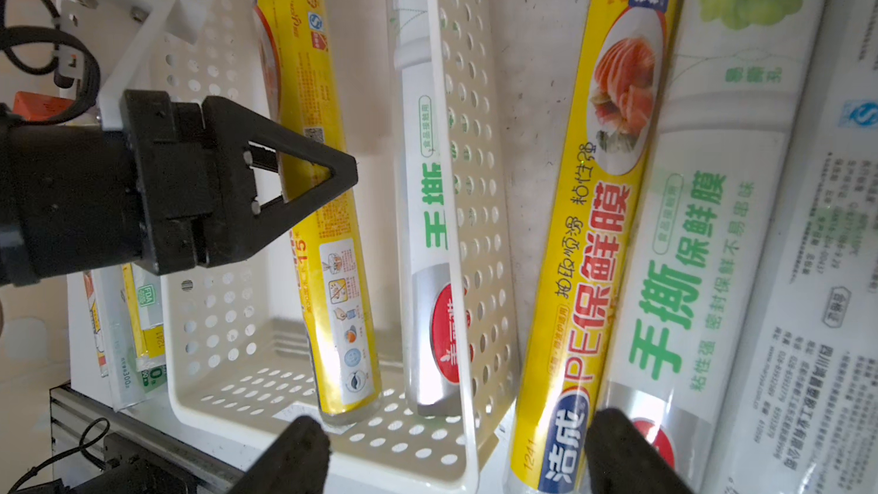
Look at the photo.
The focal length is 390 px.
Operator: How far should I advance the hand so its fingertips are level with the white perforated basket at pixel (239, 362) in cm? No need to be exact. Use a full sentence.
Robot: The axial distance from the jaws to the white perforated basket at pixel (239, 362) is 17 cm.
Operator: can u tell if the white perforated basket at pixel (239, 362) is left or right of gripper
Use a full sentence.
Robot: To line up with the white perforated basket at pixel (239, 362), the gripper must shift left.
